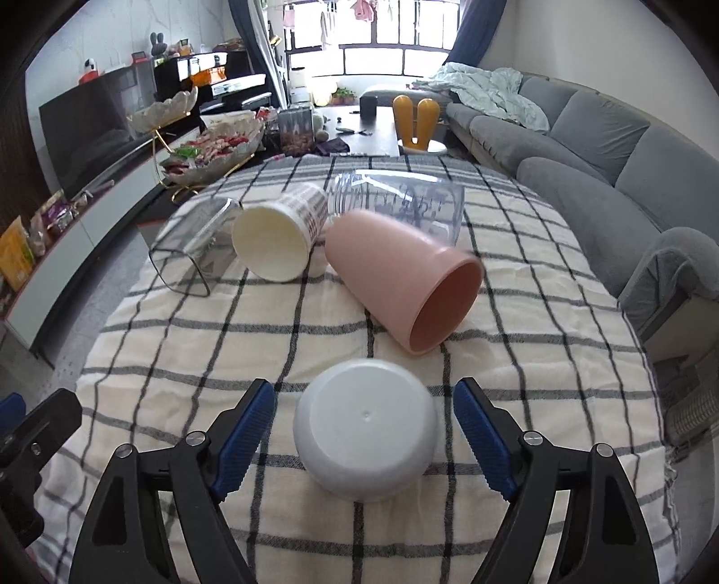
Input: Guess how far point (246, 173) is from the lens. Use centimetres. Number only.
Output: 40.3
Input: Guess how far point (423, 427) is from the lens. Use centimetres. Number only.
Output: 9.6
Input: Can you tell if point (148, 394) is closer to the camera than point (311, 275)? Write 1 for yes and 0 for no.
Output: 1
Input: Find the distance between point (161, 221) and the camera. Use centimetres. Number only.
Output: 51.8
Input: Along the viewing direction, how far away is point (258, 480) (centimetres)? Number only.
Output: 13.2
